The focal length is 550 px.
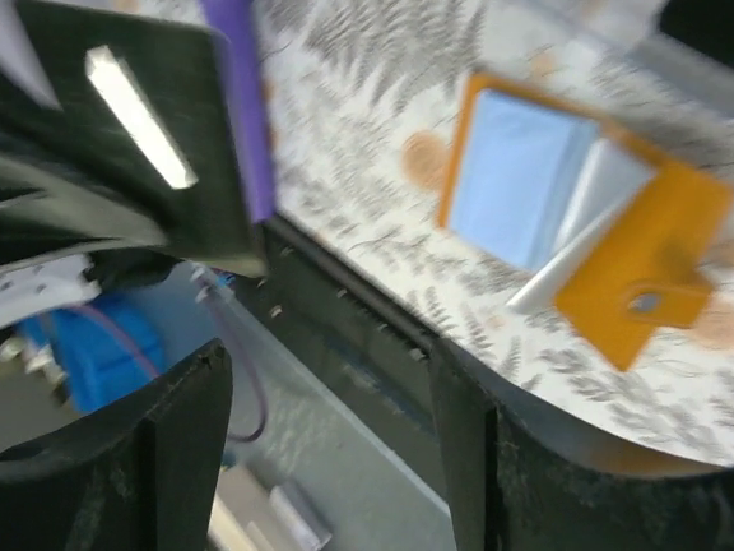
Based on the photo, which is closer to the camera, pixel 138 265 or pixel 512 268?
pixel 512 268

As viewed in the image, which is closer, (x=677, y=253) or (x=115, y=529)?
(x=115, y=529)

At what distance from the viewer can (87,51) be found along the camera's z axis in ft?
0.418

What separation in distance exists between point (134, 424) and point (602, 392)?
31.4 cm

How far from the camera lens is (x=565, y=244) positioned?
313 mm

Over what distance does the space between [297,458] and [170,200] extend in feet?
1.792

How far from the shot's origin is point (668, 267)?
257mm

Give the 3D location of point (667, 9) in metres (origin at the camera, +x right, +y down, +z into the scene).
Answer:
(0.127, -0.113, 0.240)

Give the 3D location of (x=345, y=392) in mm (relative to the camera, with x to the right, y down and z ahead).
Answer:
(-21, 111, 525)

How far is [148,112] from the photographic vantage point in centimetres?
13.7

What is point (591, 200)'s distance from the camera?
0.964 feet

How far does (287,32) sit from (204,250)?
0.308 metres

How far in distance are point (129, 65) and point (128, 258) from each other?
41.5 centimetres

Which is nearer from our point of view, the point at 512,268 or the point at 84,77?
the point at 84,77

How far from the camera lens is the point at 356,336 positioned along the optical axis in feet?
1.612

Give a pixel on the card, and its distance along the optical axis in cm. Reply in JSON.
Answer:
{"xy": [136, 111], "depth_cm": 13.8}

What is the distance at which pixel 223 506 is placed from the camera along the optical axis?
2.398ft

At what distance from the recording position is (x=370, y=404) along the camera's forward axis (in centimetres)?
50.5
